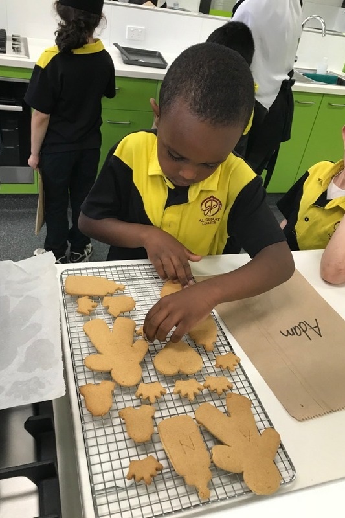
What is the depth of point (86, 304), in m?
0.707
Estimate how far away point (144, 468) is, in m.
0.487
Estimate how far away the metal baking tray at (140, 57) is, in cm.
229.7
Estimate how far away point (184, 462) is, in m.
0.525
